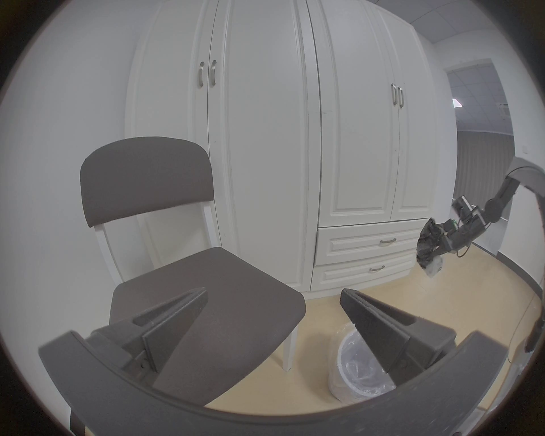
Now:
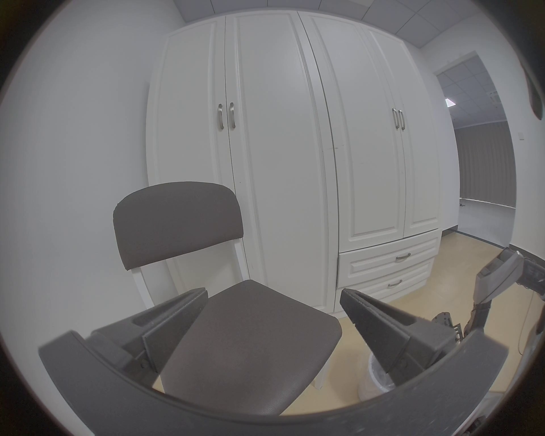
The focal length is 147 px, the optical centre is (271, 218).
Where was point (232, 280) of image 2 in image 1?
[202, 246]
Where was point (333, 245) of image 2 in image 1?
[313, 219]
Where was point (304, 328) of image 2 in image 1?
[261, 301]
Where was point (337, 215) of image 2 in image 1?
[318, 185]
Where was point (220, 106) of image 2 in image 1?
[201, 63]
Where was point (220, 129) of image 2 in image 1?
[200, 86]
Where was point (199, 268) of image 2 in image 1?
[171, 234]
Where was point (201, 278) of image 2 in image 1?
[173, 245]
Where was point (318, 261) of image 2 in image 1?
[295, 234]
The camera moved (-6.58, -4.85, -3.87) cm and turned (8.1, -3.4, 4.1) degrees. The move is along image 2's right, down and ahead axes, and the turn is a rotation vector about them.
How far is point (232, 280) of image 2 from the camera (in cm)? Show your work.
In image 1: (202, 246)
Lens distortion: small
With the camera's turn undone = (202, 246) rotated by (-8.1, 3.4, -4.1) degrees = (213, 272)
Parallax in x = 213 - 232 = -19 px
Pixels from centre = 213 - 271 = -58 px
Depth = (focal length * move right - pixels from centre * move ahead) / parallax = (147 * (-6.58) - (-58) * (-3.87)) / (-19) = (-967.26 - 224.46) / (-19) = -1191.72 / (-19) = 62.7 cm
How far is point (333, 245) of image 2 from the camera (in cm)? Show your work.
In image 1: (313, 219)
Lens distortion: small
With the camera's turn undone = (313, 219) rotated by (-8.1, 3.4, -4.1) degrees = (324, 237)
Parallax in x = 324 - 333 = -9 px, too small to triangulate
Depth: about 60.4 cm
